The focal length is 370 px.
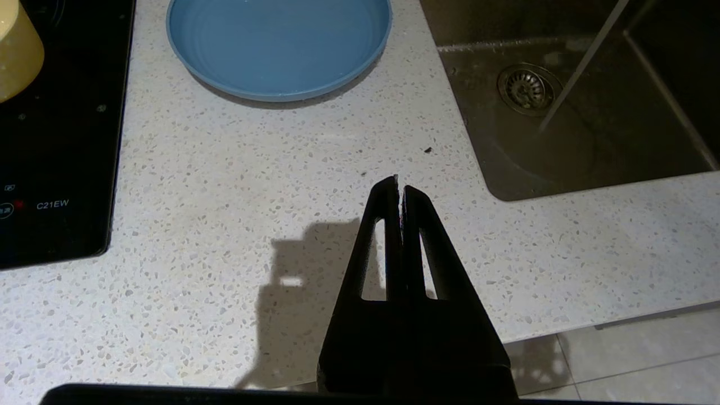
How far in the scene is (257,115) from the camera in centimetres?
31.2

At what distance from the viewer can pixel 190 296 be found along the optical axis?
25.2 cm

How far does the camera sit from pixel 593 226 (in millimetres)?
287

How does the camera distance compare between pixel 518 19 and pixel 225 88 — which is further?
pixel 518 19

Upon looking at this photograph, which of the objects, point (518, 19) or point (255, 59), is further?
point (518, 19)

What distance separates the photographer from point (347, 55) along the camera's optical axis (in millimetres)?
337

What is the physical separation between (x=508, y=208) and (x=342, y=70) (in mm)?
187

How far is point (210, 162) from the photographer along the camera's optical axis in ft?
0.956

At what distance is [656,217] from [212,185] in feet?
1.168

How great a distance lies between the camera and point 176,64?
328mm

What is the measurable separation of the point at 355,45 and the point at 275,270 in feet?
0.722

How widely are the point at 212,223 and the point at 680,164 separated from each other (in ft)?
2.265

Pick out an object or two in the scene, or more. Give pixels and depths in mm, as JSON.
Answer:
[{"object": "plate", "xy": [278, 48], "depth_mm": 340}, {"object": "pale-yellow bowl", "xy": [17, 53], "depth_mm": 290}]

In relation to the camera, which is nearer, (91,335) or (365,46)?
(91,335)

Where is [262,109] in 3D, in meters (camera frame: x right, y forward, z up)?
(-0.085, 0.314, 0.084)

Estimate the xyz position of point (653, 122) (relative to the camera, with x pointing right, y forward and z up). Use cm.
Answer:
(49.1, 60.7, 14.2)

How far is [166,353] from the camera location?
0.776 feet

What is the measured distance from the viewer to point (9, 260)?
0.250 meters
